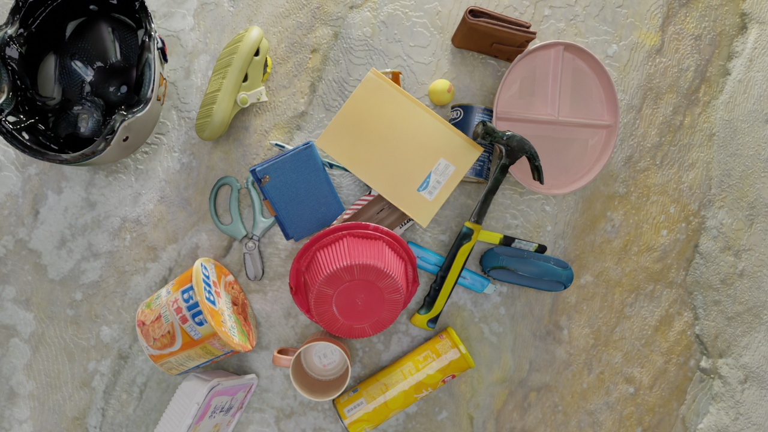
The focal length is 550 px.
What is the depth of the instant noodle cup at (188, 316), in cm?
79.1
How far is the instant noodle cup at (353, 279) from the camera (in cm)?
79.3
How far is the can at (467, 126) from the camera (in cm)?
83.7
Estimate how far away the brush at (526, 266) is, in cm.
83.7
